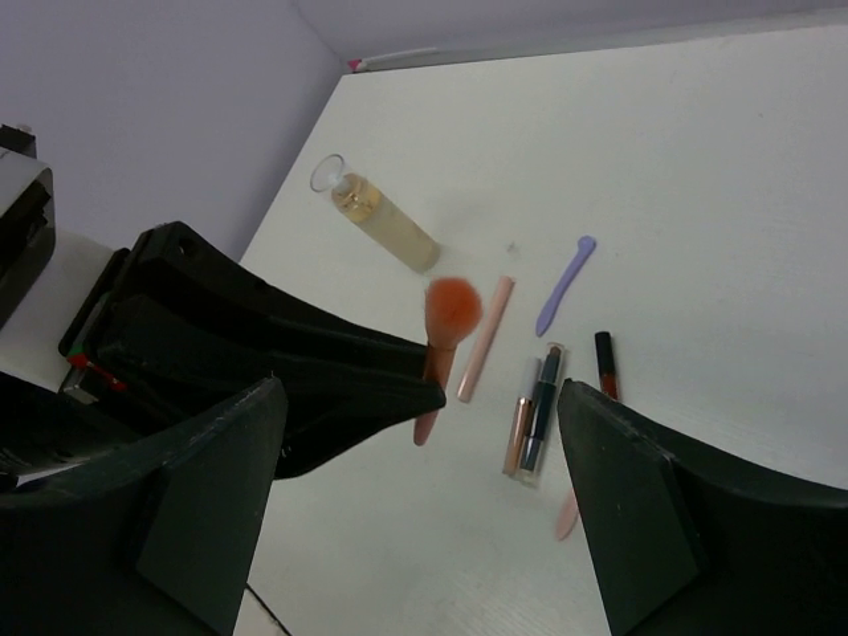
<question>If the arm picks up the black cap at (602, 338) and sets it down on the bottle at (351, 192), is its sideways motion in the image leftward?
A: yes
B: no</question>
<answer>A</answer>
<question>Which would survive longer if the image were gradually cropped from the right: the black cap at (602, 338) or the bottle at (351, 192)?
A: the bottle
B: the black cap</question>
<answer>A</answer>
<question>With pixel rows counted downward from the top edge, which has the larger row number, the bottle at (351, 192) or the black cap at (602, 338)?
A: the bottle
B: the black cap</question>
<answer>B</answer>
